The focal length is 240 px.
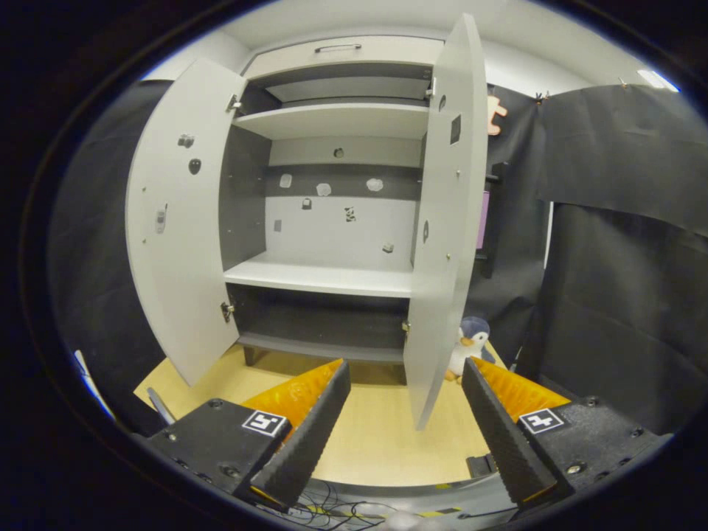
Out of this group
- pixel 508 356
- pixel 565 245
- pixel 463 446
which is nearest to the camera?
pixel 463 446

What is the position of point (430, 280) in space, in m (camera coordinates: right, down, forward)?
(0.107, 0.024, 0.321)

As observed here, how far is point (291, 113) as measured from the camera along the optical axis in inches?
16.91

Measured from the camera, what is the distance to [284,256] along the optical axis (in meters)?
0.77

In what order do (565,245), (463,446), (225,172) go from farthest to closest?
(565,245) > (225,172) > (463,446)

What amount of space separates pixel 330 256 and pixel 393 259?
19.8 centimetres

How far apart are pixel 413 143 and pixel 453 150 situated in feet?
1.53

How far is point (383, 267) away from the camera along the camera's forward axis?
0.67 meters

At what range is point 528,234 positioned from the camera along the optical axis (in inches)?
33.30

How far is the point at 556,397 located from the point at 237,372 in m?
0.84

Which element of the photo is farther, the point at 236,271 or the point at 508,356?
the point at 508,356

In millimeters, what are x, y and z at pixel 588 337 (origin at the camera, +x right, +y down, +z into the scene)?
(839, 305, 500)

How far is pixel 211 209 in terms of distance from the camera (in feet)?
1.50

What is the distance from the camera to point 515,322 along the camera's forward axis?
3.189 feet

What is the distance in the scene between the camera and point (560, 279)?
677 mm

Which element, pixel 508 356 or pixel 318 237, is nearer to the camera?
pixel 318 237

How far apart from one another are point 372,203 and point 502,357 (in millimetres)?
1175

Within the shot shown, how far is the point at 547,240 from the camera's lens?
821 mm

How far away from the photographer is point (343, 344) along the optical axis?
625 mm

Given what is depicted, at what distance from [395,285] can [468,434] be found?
18.04 inches

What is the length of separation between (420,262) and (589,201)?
74.6 centimetres

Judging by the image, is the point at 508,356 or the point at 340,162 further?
the point at 508,356

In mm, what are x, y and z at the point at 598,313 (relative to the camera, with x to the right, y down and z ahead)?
(843, 191, 475)
